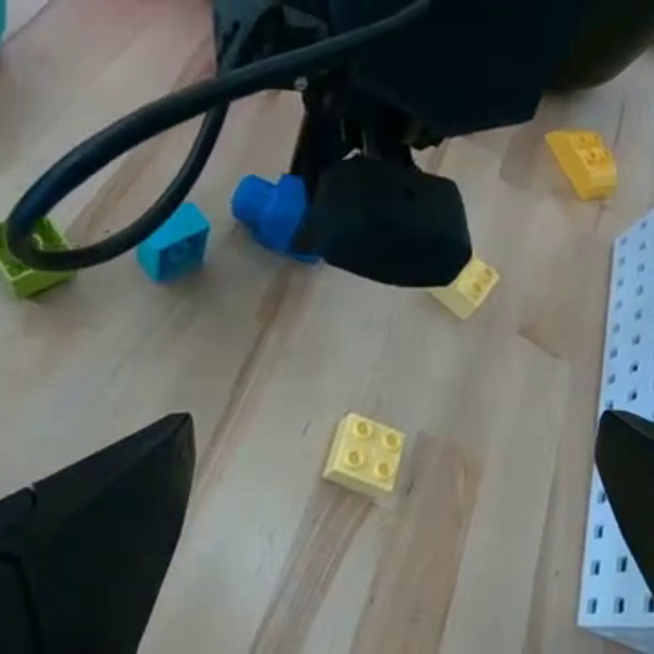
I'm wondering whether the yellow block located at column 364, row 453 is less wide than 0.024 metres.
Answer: No
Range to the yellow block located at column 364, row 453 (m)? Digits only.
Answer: 0.293
